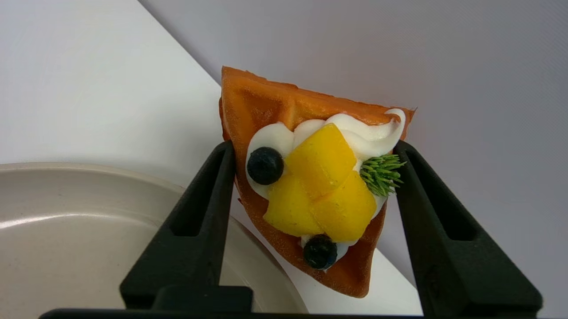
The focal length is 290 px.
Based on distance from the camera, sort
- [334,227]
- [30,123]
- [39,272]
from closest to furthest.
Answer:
1. [334,227]
2. [39,272]
3. [30,123]

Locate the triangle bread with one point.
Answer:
(253, 102)

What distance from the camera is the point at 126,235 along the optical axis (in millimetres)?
139

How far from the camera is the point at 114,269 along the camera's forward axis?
0.442ft

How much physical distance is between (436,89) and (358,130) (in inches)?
2.83

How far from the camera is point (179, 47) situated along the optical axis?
0.246m

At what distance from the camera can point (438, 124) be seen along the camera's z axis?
159 millimetres

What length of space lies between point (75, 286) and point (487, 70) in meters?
0.214

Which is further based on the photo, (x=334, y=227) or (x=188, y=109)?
(x=188, y=109)

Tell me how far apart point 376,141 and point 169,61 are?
0.637 feet

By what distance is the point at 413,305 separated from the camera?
0.202 metres

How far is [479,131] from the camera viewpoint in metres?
0.148

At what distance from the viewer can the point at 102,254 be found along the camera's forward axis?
13.5 centimetres

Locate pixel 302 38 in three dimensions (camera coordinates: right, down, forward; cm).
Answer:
(1.2, -7.9, 18.3)

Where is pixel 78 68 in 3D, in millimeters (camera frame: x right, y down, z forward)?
(-143, -65, 196)

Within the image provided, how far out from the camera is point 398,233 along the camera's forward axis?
212 mm

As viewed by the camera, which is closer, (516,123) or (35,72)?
(516,123)

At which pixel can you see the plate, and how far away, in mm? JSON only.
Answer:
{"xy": [67, 212], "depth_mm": 136}
